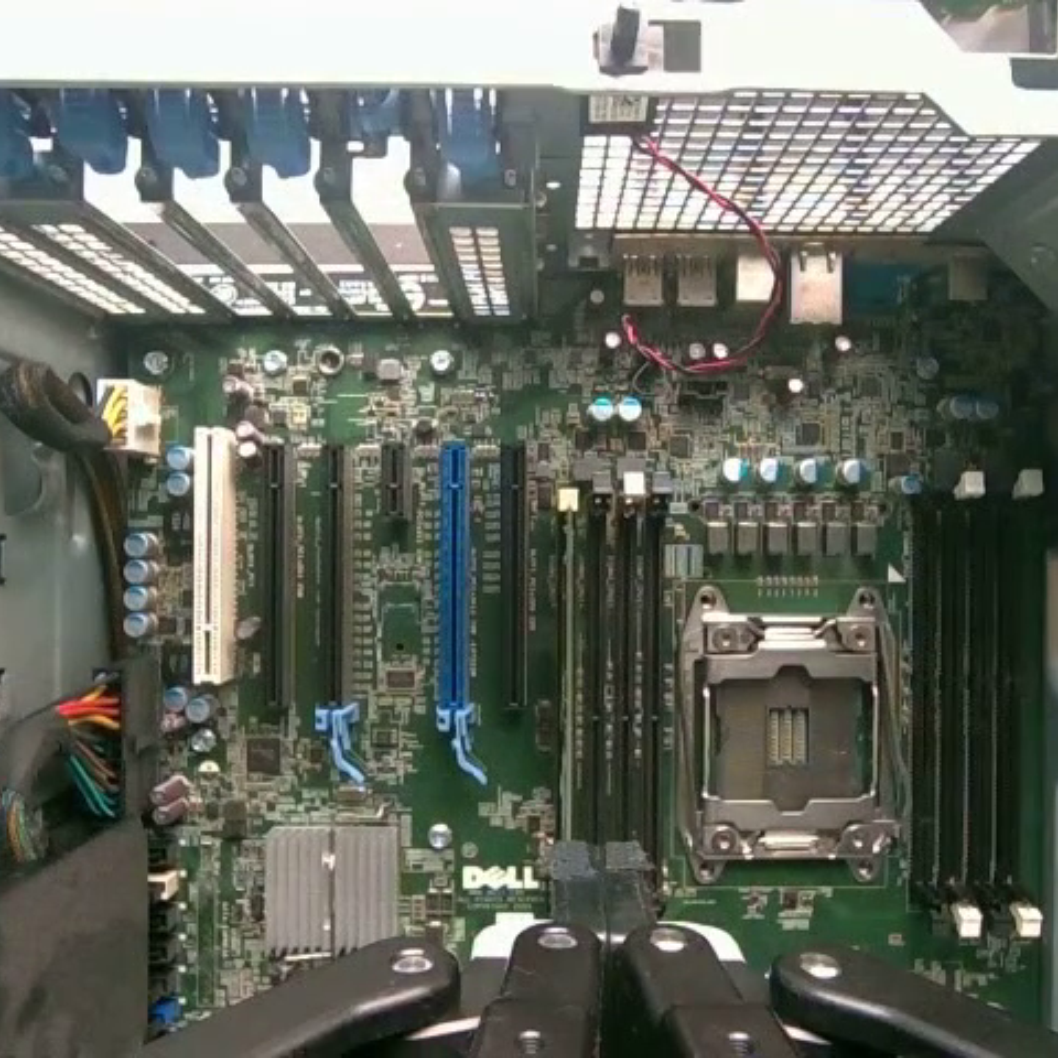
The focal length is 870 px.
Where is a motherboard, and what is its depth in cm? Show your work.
Position in the image: (492, 596)
Opposite edges: (148, 644), (1037, 644)
Size in the image = 1037 − 148 = 889 px
True size ≈ 31.3 cm
Depth = focal length × true size / size in the image = 870 × 31.3 / 889 = 30.6 cm
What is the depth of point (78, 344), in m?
0.285
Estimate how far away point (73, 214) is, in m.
0.203
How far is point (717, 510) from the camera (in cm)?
30.4
